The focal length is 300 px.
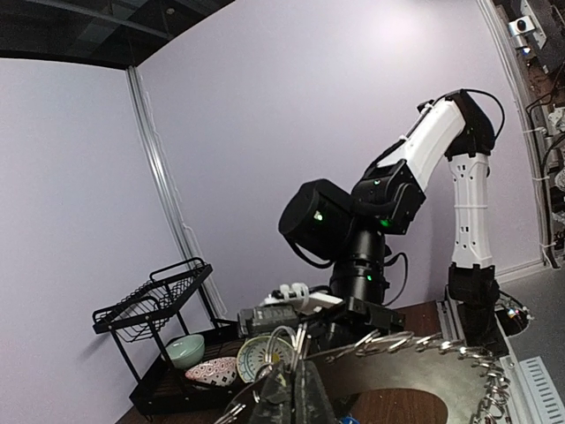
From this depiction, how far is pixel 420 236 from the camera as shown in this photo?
660 mm

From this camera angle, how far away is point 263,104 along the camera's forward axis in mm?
742

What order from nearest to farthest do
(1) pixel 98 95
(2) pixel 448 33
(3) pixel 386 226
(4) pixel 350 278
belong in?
(4) pixel 350 278
(3) pixel 386 226
(2) pixel 448 33
(1) pixel 98 95

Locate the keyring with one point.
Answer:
(424, 344)

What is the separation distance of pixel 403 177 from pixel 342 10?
1.818 feet

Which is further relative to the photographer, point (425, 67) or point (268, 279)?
point (268, 279)

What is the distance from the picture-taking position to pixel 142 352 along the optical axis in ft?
2.17

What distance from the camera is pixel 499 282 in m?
0.59

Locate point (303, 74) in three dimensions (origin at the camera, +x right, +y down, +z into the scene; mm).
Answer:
(30, -366, 687)

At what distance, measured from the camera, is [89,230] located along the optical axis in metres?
0.63

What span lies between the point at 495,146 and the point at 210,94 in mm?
767

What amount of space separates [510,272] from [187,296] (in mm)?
753

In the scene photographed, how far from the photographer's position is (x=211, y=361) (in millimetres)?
594

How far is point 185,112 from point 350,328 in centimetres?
80.3

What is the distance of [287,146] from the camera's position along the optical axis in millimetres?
750

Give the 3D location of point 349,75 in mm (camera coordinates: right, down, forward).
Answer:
(140, -350, 651)

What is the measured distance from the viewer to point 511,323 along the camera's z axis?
0.44 meters

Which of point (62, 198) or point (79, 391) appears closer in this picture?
point (79, 391)
